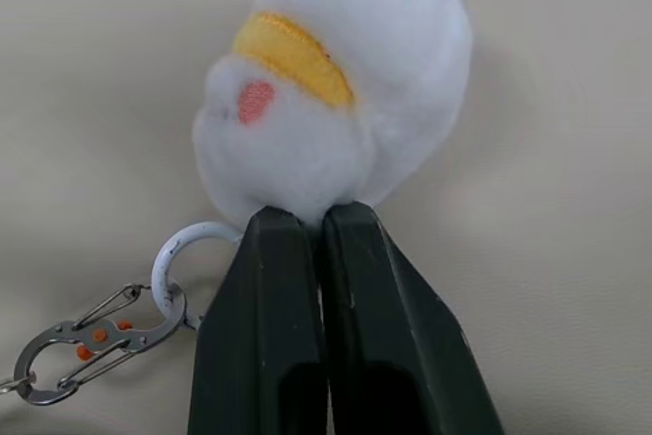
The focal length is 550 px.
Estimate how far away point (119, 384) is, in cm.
11.5
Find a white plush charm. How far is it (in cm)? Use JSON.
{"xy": [350, 75], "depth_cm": 8.8}
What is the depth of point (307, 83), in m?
0.087
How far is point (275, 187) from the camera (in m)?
0.086
